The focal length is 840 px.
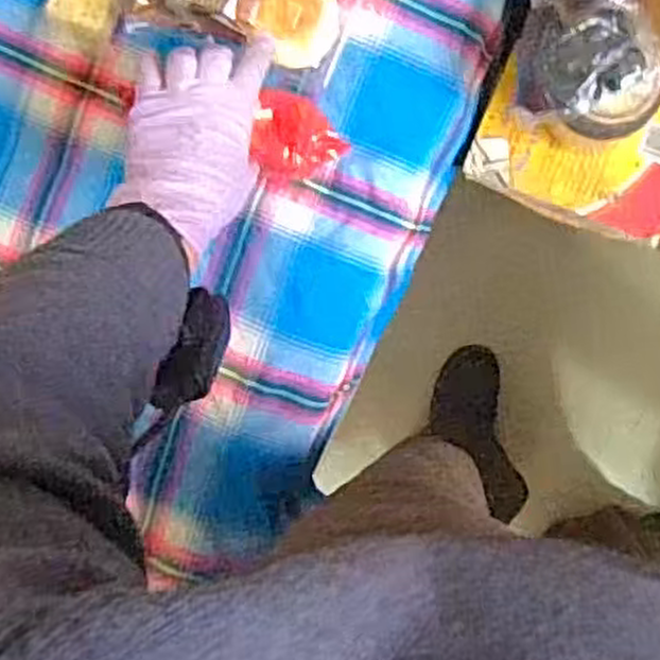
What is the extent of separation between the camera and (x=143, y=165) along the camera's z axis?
506mm

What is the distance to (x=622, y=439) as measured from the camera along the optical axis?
1.149m

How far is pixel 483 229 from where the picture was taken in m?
1.146

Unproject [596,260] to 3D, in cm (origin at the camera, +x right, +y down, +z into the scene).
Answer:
(37.2, -9.9, 112.6)

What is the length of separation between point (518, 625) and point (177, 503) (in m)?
0.500

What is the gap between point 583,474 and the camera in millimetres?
1158

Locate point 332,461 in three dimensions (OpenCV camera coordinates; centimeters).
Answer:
(0.9, 17.3, 118.8)

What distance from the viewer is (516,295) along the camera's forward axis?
1155 millimetres

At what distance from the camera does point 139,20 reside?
57.3 cm

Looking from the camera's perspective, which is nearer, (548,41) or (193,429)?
(548,41)

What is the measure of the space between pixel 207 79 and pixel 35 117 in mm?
205

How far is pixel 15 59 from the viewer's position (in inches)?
26.27

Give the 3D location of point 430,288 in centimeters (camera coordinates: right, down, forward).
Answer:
(14.4, -6.4, 117.1)

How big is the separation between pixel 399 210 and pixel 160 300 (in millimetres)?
287

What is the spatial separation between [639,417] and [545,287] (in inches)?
8.64

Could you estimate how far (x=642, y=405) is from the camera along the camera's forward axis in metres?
1.140

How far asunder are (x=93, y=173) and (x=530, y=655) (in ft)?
1.817

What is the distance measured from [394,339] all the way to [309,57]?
2.054ft

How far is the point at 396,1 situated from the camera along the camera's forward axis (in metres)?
0.608
